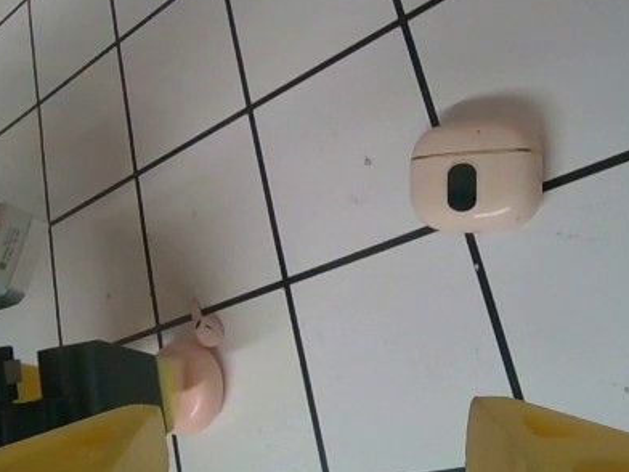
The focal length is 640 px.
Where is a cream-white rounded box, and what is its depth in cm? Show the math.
Pixel: (474, 175)
Edges: (411, 176), (541, 176)
Size in pixels = 541 - 411 = 130 px
Physical size ≈ 5.1 cm
Distance = focal length × physical size / size in pixels = 640 × 5.1 / 130 = 25.1 cm
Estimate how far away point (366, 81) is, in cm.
31.0
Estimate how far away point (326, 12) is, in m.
0.33
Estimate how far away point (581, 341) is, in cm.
23.7
